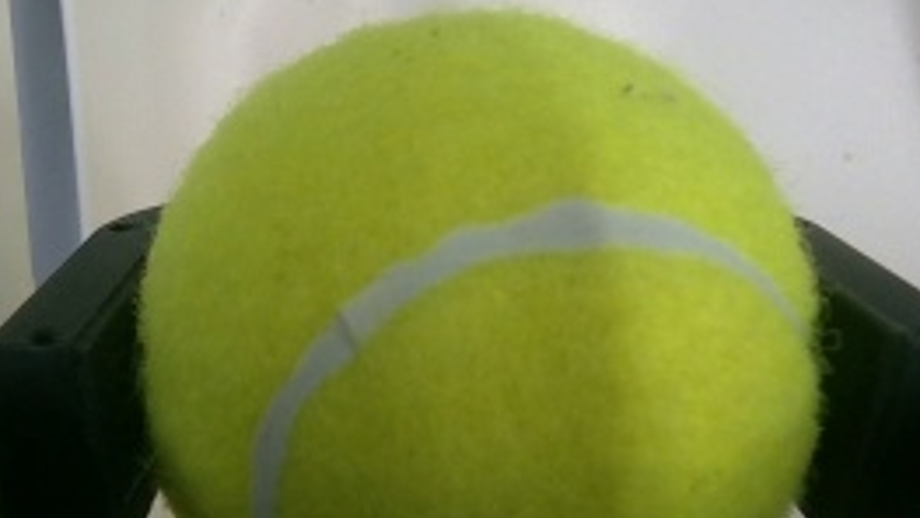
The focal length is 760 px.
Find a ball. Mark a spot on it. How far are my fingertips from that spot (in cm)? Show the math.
Where the fingertips would meet: pixel (454, 313), depth: about 11.2 cm
Ball: pixel (477, 351), depth: about 5.8 cm
Ahead = object depth - fingertip depth = 5.8 - 11.2 = -5.4 cm
Right of the fingertips: about -0.3 cm
Down from the fingertips: about 0.0 cm
Distance = sqrt(ahead^2 + right^2 + down^2) = sqrt((-5.4)^2 + (-0.3)^2 + 0.0^2) = 5.4 cm
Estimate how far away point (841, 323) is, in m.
0.081
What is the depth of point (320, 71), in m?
0.070
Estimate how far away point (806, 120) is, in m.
0.228
